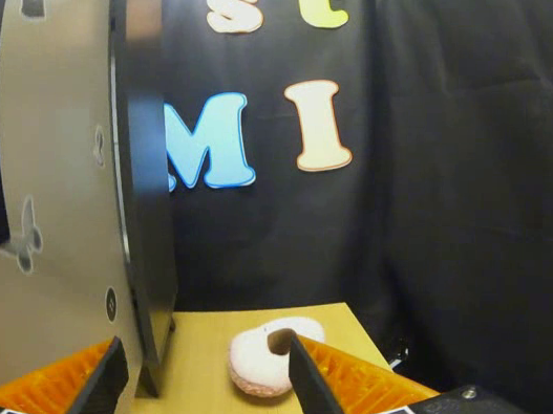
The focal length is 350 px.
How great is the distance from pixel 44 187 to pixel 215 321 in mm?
630

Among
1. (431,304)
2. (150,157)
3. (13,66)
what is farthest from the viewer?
(431,304)

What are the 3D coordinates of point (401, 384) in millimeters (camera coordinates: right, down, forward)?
(47, 70, 97)

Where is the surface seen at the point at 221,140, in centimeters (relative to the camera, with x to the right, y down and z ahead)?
(-14.3, -20.1, 87.2)

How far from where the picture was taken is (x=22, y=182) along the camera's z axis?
0.500 ft

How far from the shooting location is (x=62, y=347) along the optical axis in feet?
0.607

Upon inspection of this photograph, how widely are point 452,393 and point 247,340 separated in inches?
19.53

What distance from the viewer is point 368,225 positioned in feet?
3.081

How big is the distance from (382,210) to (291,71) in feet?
1.701

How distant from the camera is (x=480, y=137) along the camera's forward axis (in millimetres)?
659

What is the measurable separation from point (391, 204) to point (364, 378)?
0.880 m

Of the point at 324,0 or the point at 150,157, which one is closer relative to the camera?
the point at 150,157

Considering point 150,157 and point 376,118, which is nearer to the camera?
point 150,157

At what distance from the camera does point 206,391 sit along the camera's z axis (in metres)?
0.489

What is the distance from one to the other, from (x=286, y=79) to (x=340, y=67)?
176mm

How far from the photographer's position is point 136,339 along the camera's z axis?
0.386 meters

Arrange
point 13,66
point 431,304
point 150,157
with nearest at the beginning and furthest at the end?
point 13,66 < point 150,157 < point 431,304

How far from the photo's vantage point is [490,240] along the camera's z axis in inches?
25.00

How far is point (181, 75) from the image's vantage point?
0.862 meters

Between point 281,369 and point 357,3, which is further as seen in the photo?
point 357,3

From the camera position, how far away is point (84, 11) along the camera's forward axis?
8.69 inches

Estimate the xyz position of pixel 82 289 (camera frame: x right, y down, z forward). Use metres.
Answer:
(-0.156, 0.081, 0.235)

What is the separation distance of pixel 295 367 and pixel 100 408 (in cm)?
8.5
